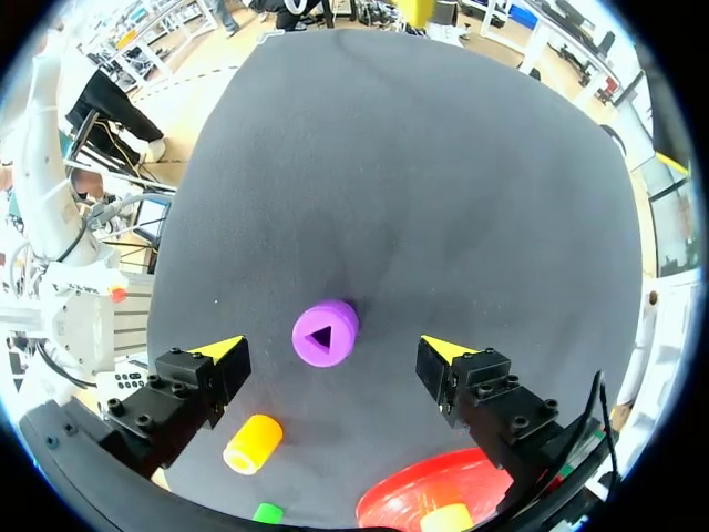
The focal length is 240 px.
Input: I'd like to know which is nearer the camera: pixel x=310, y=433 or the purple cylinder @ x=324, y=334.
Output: The purple cylinder @ x=324, y=334.
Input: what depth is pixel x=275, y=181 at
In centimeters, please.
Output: 17.7 cm.
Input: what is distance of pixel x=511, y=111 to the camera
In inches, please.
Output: 6.2 in.
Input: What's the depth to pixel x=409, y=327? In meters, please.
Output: 0.150 m.
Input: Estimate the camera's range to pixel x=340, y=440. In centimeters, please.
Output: 14.4 cm.
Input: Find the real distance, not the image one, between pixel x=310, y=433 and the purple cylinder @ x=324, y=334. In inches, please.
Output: 4.3 in.
